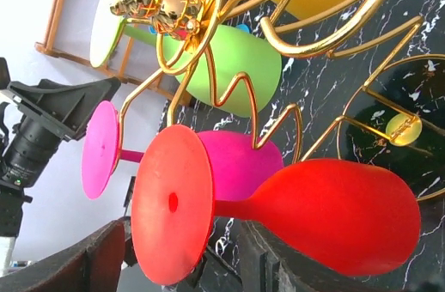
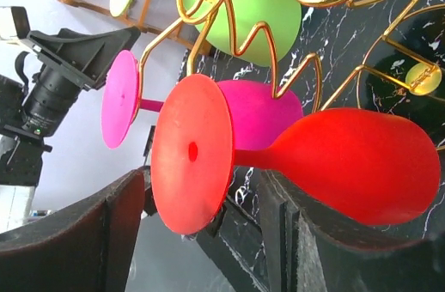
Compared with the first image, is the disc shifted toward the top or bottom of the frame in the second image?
top
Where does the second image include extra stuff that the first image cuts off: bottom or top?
bottom
